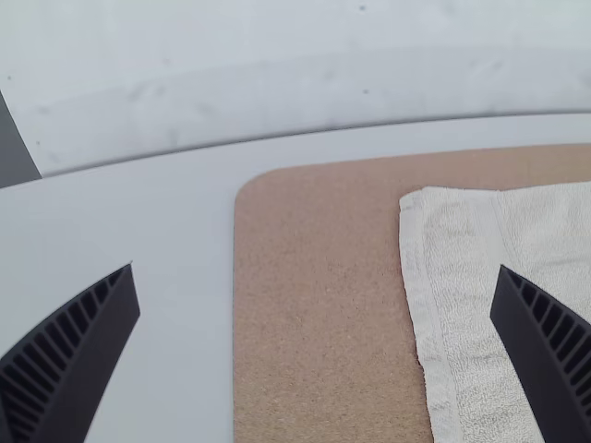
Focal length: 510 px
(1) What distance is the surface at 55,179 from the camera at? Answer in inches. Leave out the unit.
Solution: 17.9
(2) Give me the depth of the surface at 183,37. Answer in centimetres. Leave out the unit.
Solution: 64.1
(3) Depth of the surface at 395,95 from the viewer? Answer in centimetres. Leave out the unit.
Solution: 75.2
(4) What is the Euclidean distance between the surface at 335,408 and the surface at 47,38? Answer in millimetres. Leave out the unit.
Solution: 643
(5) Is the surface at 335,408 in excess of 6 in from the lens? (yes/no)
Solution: Yes.
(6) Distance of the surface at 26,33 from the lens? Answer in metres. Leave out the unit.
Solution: 0.579
